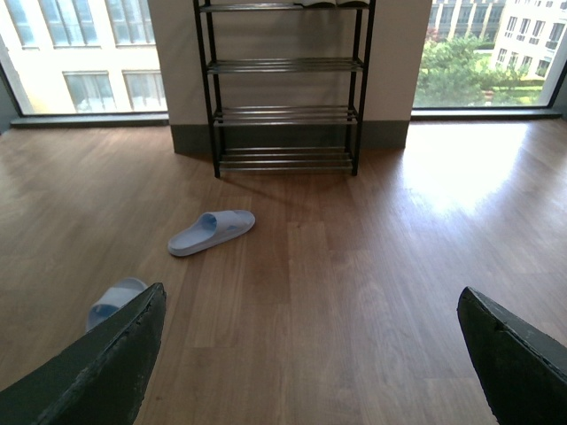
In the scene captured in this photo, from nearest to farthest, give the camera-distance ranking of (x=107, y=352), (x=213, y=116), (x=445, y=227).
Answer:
(x=107, y=352) → (x=445, y=227) → (x=213, y=116)

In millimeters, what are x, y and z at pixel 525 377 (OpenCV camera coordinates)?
(51, 34, 74)

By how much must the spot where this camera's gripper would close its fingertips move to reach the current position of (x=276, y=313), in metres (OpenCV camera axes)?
(-0.023, 0.187, 0.662)

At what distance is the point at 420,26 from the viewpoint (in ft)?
4.062

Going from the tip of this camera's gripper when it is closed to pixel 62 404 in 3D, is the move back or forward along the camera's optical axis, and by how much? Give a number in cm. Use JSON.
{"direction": "back", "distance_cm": 4.1}

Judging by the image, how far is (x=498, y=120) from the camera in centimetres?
180.5

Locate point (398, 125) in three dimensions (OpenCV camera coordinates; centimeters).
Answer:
(46.4, -37.1, 142.7)

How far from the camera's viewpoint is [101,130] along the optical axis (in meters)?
1.758

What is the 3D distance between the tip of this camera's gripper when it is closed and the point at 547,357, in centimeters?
5.5

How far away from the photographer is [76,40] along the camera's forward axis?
1687 mm

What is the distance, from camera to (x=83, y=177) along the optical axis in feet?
4.291

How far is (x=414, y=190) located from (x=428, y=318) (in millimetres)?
574

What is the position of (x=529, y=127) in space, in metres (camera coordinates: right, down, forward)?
(1.227, -0.449, 1.745)

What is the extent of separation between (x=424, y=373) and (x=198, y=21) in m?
1.142

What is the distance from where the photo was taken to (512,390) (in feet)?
0.257

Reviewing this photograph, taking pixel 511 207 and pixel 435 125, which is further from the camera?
pixel 435 125

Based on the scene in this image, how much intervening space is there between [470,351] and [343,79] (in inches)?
53.13

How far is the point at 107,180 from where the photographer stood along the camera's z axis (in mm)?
1292

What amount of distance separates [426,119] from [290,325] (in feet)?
4.731

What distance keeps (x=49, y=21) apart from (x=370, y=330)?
76.82 inches

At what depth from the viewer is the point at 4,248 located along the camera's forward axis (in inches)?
37.49

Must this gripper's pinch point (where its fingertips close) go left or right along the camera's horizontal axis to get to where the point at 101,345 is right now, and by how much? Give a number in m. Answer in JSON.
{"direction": "left", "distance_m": 0.045}

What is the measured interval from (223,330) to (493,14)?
1900 mm

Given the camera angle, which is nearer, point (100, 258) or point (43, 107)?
point (100, 258)

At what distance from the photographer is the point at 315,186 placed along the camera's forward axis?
4.053ft

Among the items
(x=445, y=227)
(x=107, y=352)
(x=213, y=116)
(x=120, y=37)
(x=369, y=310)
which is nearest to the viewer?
(x=107, y=352)

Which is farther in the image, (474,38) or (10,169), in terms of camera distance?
(474,38)
